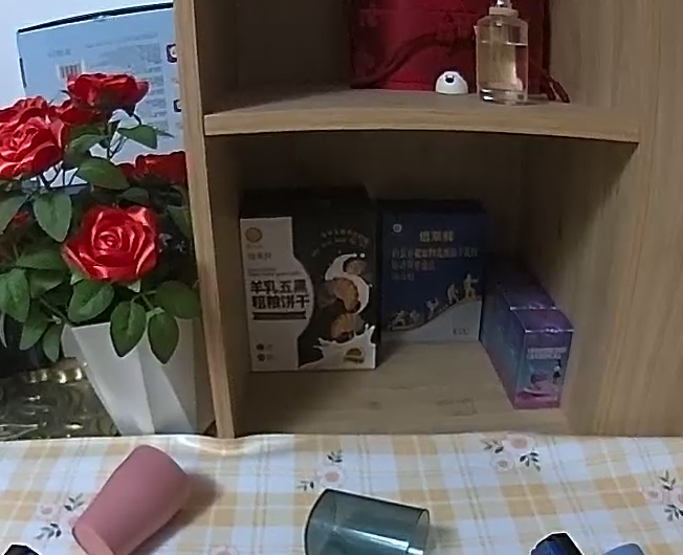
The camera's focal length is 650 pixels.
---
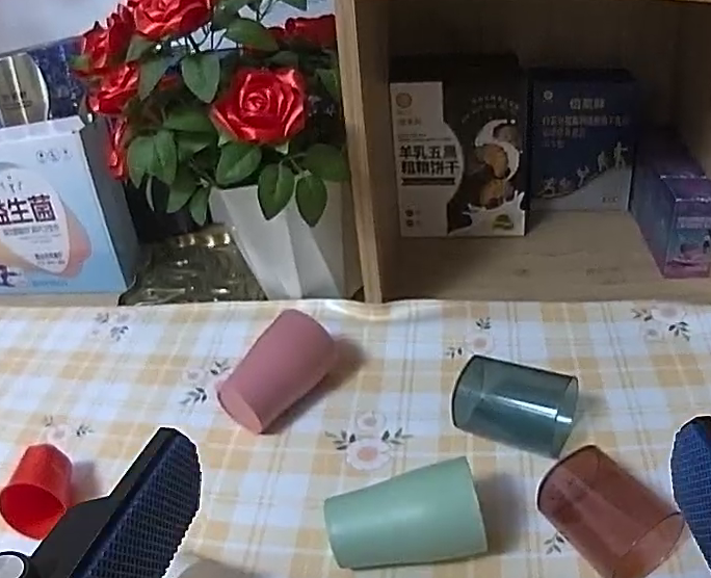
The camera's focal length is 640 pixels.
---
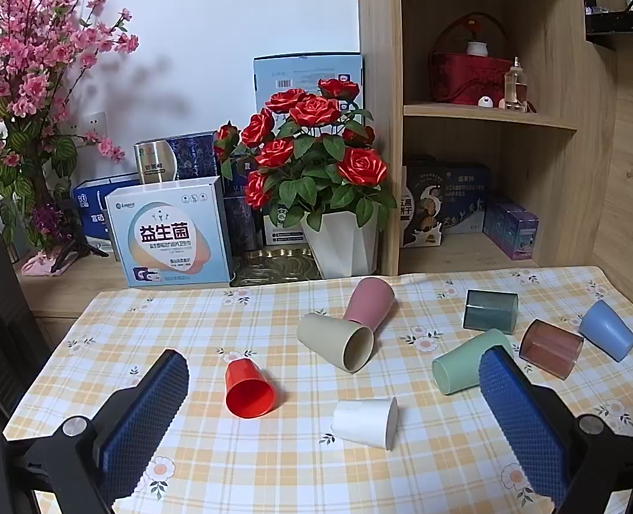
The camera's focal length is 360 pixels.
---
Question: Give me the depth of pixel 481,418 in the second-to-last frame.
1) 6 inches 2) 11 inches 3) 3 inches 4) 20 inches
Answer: 4) 20 inches

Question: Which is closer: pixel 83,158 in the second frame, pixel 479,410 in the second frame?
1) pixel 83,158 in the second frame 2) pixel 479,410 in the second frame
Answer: 2) pixel 479,410 in the second frame

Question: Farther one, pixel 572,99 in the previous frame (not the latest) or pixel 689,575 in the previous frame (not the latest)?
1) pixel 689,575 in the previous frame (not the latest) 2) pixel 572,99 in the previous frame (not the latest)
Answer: 2) pixel 572,99 in the previous frame (not the latest)

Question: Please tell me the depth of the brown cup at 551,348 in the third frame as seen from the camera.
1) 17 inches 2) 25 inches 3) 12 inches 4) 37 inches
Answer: 1) 17 inches

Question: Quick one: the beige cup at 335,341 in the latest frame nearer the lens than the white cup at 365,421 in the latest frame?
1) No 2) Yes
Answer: 1) No

